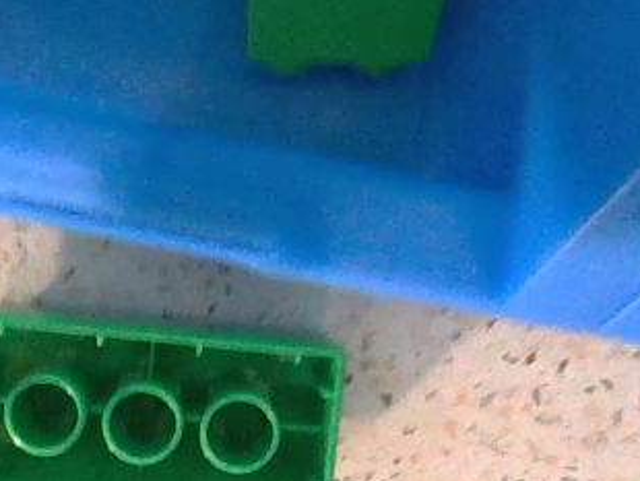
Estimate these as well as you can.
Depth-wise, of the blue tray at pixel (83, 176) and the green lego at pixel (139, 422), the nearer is the blue tray.
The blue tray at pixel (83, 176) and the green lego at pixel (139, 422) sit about 55 millimetres from each other.
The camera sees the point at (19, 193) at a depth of 99 millimetres.
